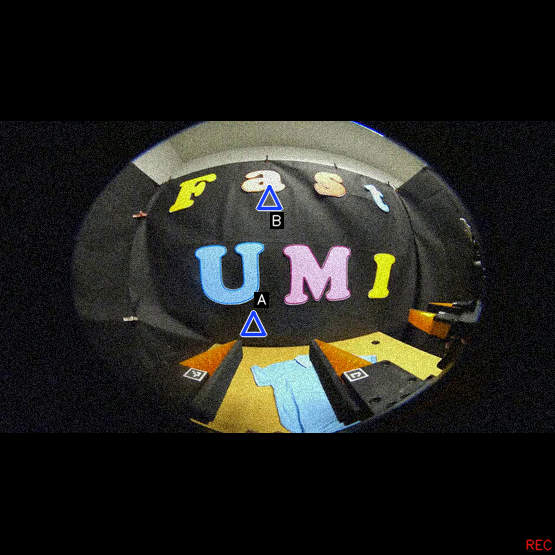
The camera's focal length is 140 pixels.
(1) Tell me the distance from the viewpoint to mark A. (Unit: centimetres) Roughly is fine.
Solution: 66 cm
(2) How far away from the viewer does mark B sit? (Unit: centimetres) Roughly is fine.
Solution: 61 cm
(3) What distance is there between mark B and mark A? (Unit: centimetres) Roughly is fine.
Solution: 73 cm
